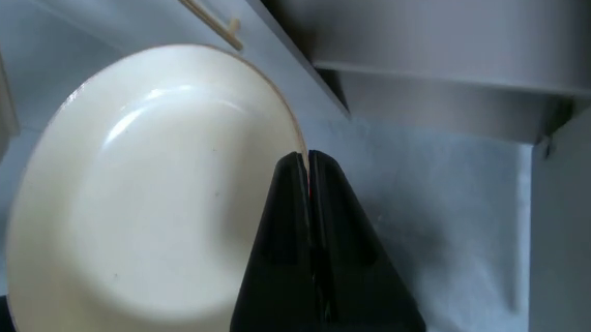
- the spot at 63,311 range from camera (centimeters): 15.3
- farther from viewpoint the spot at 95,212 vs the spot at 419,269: spot at 419,269
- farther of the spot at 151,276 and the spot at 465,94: spot at 465,94
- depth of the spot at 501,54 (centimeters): 47.5
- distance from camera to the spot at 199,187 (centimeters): 17.1
